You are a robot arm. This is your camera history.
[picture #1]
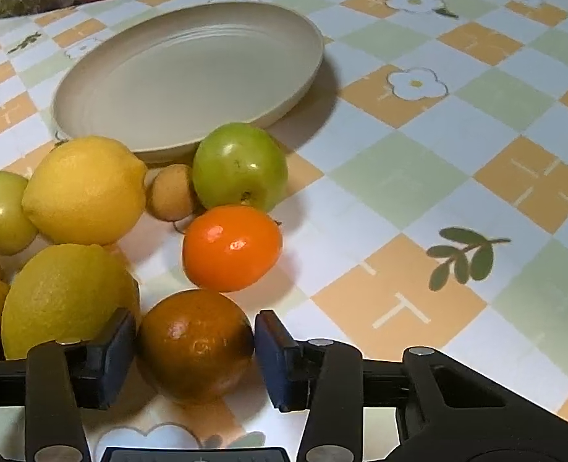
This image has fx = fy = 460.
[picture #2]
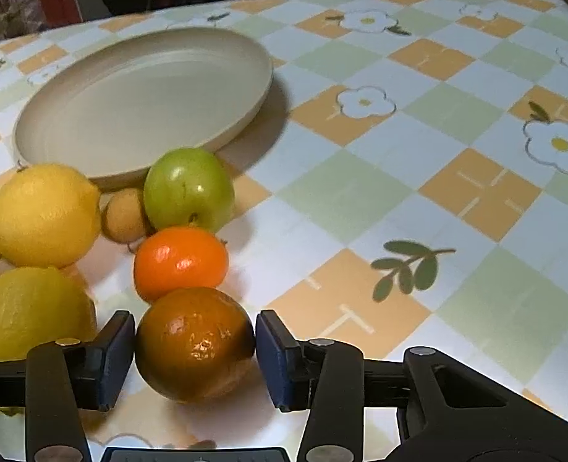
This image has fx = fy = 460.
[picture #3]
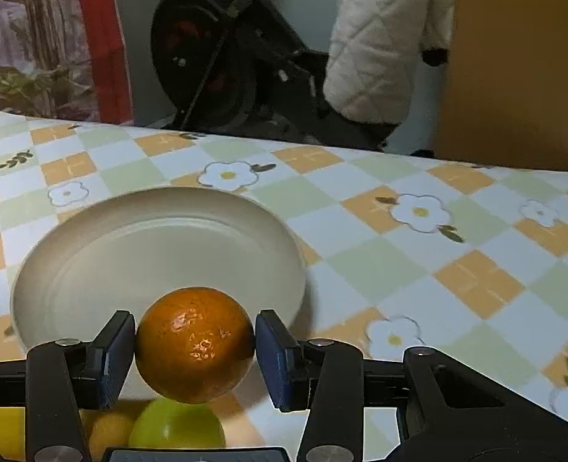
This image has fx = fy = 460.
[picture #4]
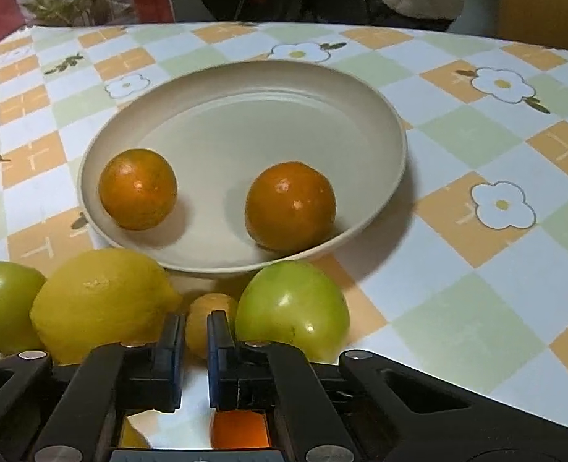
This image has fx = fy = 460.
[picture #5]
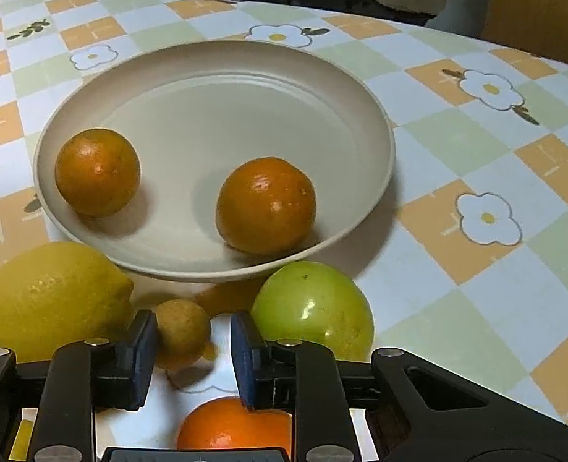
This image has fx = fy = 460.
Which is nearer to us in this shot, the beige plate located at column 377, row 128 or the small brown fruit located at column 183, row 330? the small brown fruit
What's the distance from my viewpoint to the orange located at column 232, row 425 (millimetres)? roughly 138 millimetres
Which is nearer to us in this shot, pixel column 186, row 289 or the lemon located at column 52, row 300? the lemon located at column 52, row 300
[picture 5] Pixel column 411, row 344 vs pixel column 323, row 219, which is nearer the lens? pixel column 411, row 344
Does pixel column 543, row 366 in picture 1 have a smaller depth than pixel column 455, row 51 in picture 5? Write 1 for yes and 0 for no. 1
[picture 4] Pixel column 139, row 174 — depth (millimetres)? roughly 234 millimetres
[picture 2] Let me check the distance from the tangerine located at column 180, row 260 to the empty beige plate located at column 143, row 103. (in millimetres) roughly 189 millimetres
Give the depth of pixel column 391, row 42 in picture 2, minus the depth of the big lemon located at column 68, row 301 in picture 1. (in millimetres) 215 millimetres
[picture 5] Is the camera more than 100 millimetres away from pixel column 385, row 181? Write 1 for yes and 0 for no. 1
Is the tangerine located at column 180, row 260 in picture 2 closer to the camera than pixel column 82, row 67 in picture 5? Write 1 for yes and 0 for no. 1
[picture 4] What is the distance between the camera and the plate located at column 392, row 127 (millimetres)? roughly 270 millimetres
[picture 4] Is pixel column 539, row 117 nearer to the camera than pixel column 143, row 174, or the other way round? pixel column 143, row 174
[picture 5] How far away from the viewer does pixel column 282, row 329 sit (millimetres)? roughly 145 millimetres
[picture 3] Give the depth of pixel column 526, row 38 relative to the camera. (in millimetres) roughly 469 millimetres
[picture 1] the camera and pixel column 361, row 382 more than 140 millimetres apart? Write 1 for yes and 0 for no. 0
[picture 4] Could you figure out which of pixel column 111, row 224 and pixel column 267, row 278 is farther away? pixel column 111, row 224
